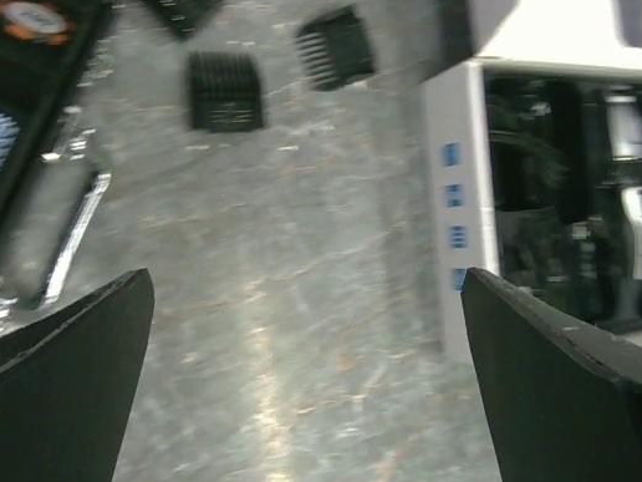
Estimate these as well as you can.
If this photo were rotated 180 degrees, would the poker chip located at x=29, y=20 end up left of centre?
no
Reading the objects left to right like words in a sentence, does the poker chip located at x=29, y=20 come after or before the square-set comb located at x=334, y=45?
before
